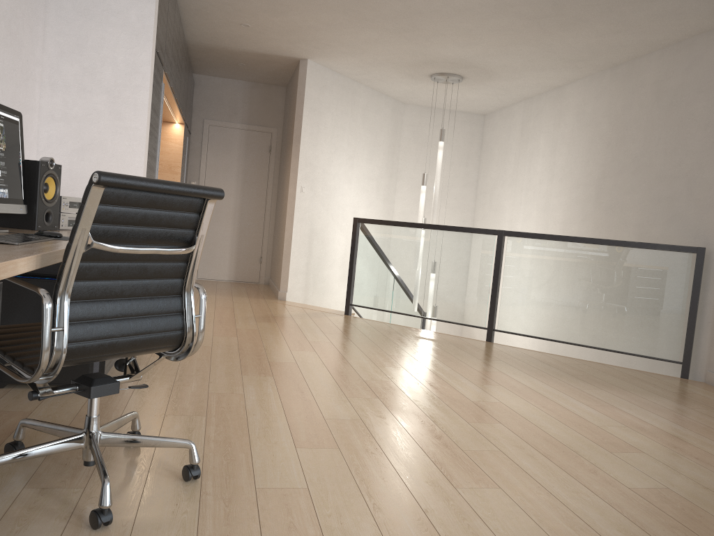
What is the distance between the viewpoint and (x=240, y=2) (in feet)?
17.1

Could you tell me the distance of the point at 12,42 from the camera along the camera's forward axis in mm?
3093

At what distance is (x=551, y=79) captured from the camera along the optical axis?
6.74 m

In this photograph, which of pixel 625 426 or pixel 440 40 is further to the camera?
pixel 440 40

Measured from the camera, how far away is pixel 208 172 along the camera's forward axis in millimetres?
8247

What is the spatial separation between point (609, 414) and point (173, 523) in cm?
257

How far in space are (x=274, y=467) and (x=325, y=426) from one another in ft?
1.80

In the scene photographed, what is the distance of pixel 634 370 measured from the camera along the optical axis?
484 centimetres

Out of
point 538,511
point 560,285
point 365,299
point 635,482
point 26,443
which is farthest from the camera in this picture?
point 365,299

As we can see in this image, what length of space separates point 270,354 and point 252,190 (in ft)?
15.2

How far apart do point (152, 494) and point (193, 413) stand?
0.84 meters

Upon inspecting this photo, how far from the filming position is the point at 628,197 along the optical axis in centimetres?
566

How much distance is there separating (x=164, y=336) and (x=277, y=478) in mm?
648

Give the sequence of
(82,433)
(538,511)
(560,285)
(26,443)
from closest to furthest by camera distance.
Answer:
(82,433)
(538,511)
(26,443)
(560,285)

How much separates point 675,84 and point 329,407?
163 inches

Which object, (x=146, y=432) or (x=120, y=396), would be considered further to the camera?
(x=120, y=396)

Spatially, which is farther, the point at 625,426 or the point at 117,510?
the point at 625,426

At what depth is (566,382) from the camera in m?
4.17

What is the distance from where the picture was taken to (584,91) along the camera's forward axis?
6508 millimetres

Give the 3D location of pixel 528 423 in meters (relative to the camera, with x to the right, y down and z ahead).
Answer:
(0.87, 0.79, 3.15)

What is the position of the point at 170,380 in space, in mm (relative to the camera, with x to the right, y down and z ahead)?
(-1000, 600, 3317)

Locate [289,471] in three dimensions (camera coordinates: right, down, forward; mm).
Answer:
(-248, 742, 2257)

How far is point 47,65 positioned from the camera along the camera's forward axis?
3.59 m
